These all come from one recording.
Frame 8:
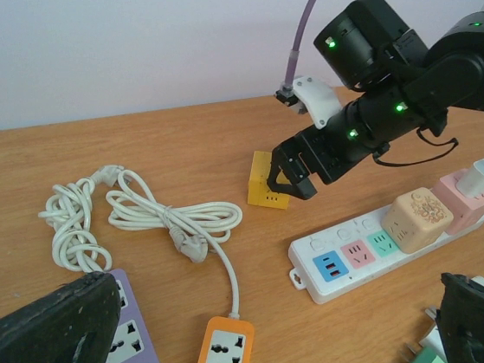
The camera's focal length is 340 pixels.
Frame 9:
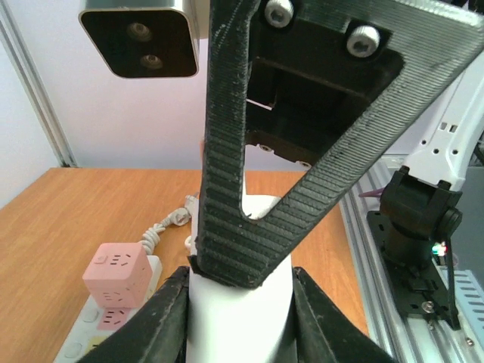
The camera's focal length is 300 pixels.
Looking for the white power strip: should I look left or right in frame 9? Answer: Left
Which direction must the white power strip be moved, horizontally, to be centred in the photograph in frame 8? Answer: Left
